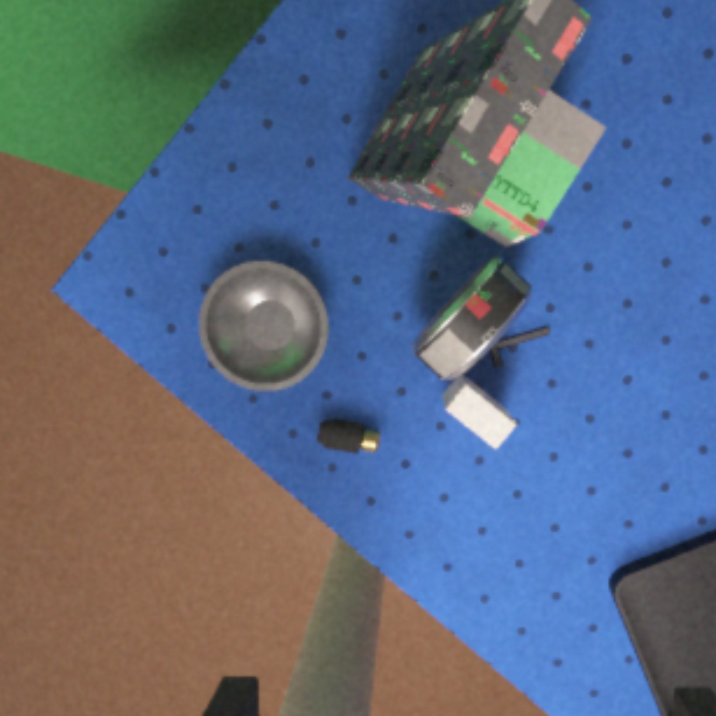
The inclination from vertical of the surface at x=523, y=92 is 72°.
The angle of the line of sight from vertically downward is 8°.
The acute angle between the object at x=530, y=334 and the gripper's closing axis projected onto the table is 18°.
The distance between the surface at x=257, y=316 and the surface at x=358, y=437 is 11.4 centimetres.
